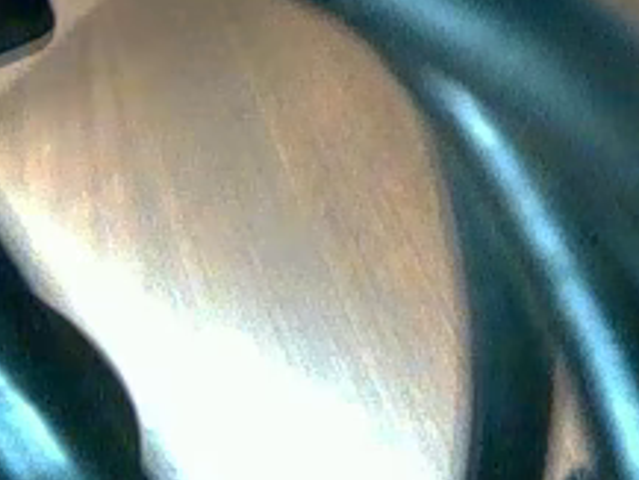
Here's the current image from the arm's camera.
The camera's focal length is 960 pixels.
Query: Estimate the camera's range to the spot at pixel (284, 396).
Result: 16.9 inches
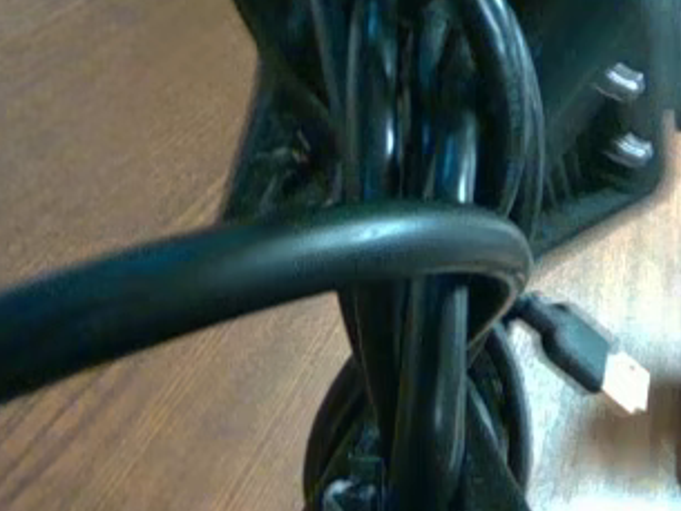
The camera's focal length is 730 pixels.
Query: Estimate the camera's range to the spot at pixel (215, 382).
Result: 14.5 inches
